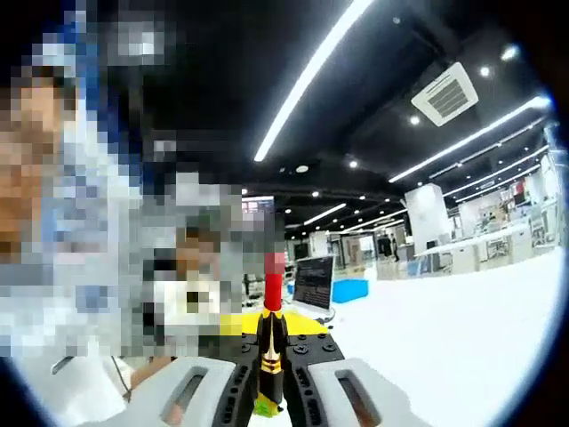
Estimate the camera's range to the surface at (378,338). 15.2 inches
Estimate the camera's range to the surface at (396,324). 17.0 inches
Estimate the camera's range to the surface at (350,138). 120.0 inches
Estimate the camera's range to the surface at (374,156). 140.1 inches
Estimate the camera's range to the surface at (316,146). 127.2 inches
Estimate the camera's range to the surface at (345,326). 21.2 inches
